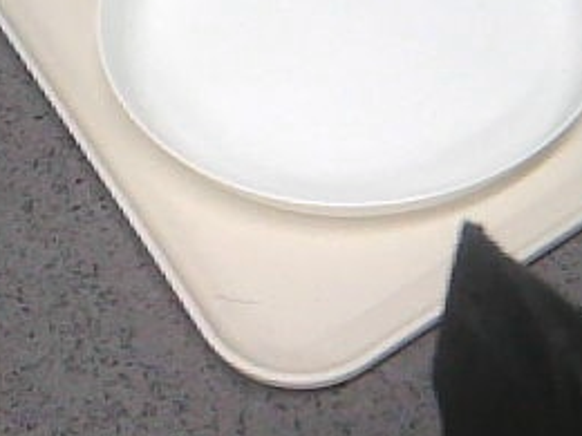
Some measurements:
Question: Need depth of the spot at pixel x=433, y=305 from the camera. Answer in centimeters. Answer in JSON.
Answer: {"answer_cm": 33.8}

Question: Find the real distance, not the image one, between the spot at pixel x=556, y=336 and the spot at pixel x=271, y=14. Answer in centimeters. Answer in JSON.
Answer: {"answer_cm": 32.3}

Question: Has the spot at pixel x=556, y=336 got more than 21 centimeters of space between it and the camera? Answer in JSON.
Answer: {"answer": false}

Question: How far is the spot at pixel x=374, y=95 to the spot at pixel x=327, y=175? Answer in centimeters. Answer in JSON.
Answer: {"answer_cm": 3.7}

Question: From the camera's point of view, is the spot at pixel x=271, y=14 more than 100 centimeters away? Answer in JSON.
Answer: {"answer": false}

